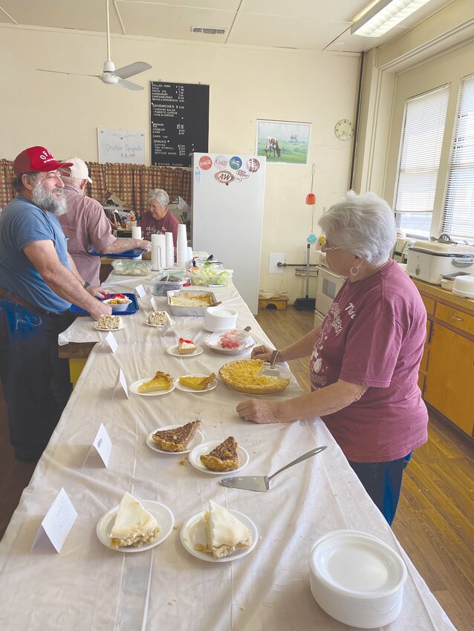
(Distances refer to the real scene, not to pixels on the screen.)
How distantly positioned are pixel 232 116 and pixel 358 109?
1630 mm

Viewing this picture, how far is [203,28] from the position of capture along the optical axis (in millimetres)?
4871

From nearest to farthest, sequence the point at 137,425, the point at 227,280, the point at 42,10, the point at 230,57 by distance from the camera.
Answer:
the point at 137,425
the point at 227,280
the point at 42,10
the point at 230,57

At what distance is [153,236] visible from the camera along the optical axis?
11.6 feet

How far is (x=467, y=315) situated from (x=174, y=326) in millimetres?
1882

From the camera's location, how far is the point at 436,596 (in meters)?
1.70

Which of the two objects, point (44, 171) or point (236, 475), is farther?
point (44, 171)

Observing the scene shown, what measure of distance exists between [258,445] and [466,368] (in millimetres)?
2146

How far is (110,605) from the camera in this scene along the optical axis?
28.5 inches

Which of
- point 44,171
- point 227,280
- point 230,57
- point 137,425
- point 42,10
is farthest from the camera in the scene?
point 230,57

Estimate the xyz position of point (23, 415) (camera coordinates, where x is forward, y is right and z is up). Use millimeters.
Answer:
(2344, -1129, -528)

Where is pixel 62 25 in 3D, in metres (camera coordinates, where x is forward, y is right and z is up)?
(4.95, -1.95, 3.24)

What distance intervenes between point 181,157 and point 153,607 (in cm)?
552

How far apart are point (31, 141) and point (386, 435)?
5.45 meters

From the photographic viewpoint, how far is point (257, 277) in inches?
223

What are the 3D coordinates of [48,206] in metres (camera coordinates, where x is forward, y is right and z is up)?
(2.20, -0.93, 0.54)

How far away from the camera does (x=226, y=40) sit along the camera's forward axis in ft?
17.1

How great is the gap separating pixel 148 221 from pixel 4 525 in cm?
367

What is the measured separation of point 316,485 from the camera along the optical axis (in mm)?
1038

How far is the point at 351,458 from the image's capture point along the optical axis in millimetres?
1451

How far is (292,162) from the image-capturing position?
579 centimetres

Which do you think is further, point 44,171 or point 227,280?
point 227,280

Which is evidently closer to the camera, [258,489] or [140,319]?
[258,489]
